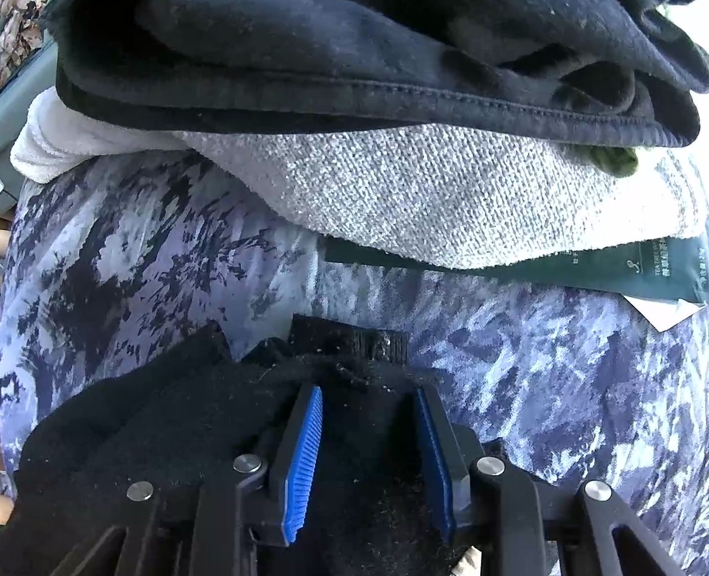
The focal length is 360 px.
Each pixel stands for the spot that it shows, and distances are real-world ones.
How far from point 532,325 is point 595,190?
0.187 feet

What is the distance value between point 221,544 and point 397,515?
54mm

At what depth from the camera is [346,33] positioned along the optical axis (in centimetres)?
6.7

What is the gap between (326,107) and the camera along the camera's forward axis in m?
0.076

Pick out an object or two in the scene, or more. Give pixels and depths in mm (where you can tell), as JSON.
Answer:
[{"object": "black garment", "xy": [183, 435]}, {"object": "grey knit", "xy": [441, 196], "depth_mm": 114}, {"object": "dark green packet", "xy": [636, 269], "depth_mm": 121}, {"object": "black sweatshirt", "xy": [368, 55], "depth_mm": 71}]

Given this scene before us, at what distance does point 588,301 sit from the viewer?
0.415ft

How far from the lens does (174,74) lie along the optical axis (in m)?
0.071

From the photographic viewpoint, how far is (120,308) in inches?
6.64

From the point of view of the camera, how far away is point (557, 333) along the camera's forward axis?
0.125 meters

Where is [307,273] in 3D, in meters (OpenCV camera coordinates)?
(-0.020, -0.006, 0.152)

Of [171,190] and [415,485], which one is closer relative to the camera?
[415,485]

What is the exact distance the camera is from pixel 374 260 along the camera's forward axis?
0.146 meters

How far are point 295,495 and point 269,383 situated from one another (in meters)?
0.045

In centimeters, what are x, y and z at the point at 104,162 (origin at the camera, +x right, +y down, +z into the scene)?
(-18.4, -9.4, 20.9)

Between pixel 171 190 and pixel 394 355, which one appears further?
pixel 171 190

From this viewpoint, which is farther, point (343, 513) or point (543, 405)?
point (543, 405)

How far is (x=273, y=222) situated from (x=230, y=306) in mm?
43

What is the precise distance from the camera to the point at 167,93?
7.4 centimetres
